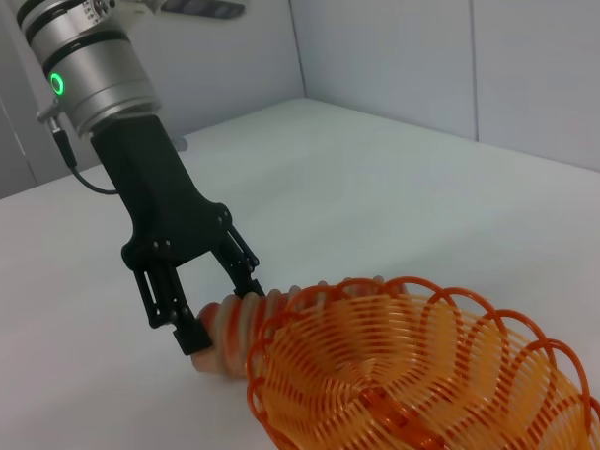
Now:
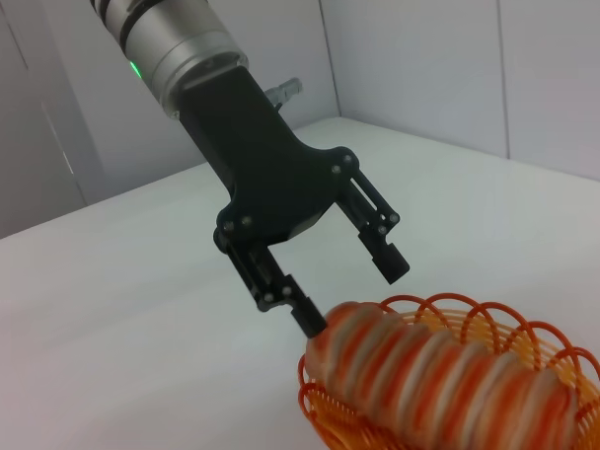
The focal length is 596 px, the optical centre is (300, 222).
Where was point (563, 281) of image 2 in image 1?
[532, 267]
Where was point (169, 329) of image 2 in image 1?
[116, 317]
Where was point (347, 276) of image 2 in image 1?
[309, 262]
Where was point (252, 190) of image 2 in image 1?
moved
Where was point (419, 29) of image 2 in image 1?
[387, 5]
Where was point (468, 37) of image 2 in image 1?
[437, 13]
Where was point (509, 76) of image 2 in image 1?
[479, 55]
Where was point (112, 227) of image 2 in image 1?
[62, 209]
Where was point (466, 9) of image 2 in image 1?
out of view
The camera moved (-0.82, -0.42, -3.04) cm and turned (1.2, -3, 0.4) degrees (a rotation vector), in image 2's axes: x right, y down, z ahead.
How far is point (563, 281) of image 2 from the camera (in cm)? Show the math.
Match in image 1: (532, 267)
Lens distortion: small
With the camera's turn undone = (532, 267) rotated by (-1.2, 3, -0.4) degrees = (570, 279)
Parallax in x = 570 − 563 = 7 px, too small to triangulate
Estimated depth ≈ 44.7 cm
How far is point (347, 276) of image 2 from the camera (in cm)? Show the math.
Match in image 1: (309, 262)
Lens distortion: small
With the camera's turn undone = (309, 262) rotated by (-1.2, 3, -0.4) degrees = (341, 274)
Parallax in x = 341 − 347 = -6 px, too small to triangulate
Estimated depth ≈ 52.7 cm
